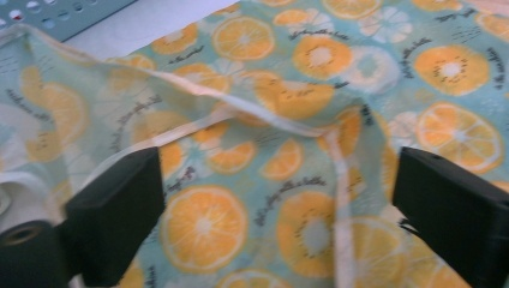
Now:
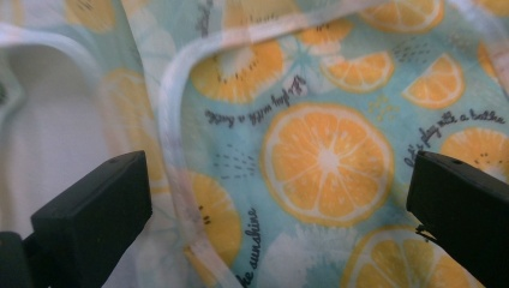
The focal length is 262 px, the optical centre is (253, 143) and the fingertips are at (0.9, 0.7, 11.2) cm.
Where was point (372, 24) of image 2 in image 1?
[243, 121]
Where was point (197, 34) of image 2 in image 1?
[112, 152]
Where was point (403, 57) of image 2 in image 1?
[262, 143]
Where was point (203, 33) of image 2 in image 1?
[116, 150]
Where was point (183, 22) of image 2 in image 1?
[100, 146]
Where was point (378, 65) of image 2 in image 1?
[244, 152]
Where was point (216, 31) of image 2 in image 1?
[127, 147]
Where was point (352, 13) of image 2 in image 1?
[229, 115]
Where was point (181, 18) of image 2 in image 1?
[99, 144]
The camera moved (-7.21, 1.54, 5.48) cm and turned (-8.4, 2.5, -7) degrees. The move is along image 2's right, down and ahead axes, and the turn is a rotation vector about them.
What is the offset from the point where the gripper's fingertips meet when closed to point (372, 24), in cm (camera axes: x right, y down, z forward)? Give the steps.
Match in image 1: (243, 121)
Lens distortion: small
Corrected for the turn = (243, 121) rotated by (8.4, -2.5, 7) degrees = (236, 80)
Disparity in x = 236 - 372 = -136 px
Pixels from centre = 236 - 253 = -17 px
Depth = (focal length * move right - pixels from centre * move ahead) / disparity = (262 * (-7.21) - (-17) * 5.48) / (-136) = (-1889.02 - (-93.16)) / (-136) = -1795.86 / (-136) = 13.2 cm
Right of the camera = (x - centre x) * depth / focal length = (372 - 253) * 13.2 / 262 = 6.0 cm
Down from the camera = (y - centre y) * depth / focal length = (24 - 143) * 13.2 / 262 = -6.0 cm
From the fingertips = (right, down, depth) - fingertips = (6.0, -6.0, 13.2) - (0.9, 0.7, 11.2) = (5.1, -6.7, 2.0) cm
If I closed now, would that point be between the fingertips? no
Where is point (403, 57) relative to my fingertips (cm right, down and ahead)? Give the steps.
Match in image 1: (262, 143)
Lens distortion: small
Corrected for the turn = (262, 143) rotated by (8.4, -2.5, 7) degrees = (253, 105)
Disparity in x = 253 - 403 = -150 px
Pixels from centre = 253 - 253 = 0 px
Depth = (focal length * move right - pixels from centre * move ahead) / disparity = (262 * (-7.21) - 0 * 5.48) / (-150) = (-1889.02 - 0) / (-150) = -1889.02 / (-150) = 12.6 cm
Right of the camera = (x - centre x) * depth / focal length = (403 - 253) * 12.6 / 262 = 7.2 cm
Down from the camera = (y - centre y) * depth / focal length = (57 - 143) * 12.6 / 262 = -4.1 cm
From the fingertips = (right, down, depth) - fingertips = (7.2, -4.1, 12.6) - (0.9, 0.7, 11.2) = (6.3, -4.8, 1.4) cm
If I closed now, would that point be between the fingertips? no
